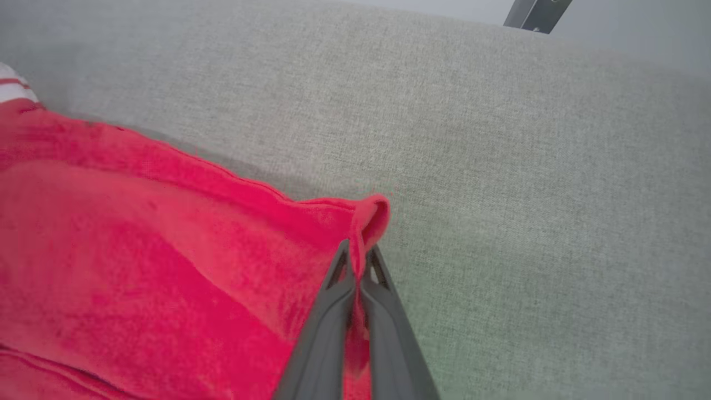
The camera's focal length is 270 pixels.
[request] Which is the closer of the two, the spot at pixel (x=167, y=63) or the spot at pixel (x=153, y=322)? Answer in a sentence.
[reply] Weighing the spot at pixel (x=167, y=63) against the spot at pixel (x=153, y=322) for camera distance, the nearer is the spot at pixel (x=153, y=322).
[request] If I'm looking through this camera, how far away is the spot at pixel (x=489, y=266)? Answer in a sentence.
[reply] The spot at pixel (x=489, y=266) lies at roughly 15.4 centimetres from the camera.
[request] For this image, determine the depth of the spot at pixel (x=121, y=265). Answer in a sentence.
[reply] The depth of the spot at pixel (x=121, y=265) is 15.1 centimetres.
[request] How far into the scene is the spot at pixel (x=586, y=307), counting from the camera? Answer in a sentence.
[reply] Relative to the camera, the spot at pixel (x=586, y=307) sits at a depth of 14.7 centimetres.
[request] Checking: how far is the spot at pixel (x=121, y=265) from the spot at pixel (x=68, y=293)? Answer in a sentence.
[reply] From the spot at pixel (x=121, y=265) to the spot at pixel (x=68, y=293) it is 3.4 centimetres.
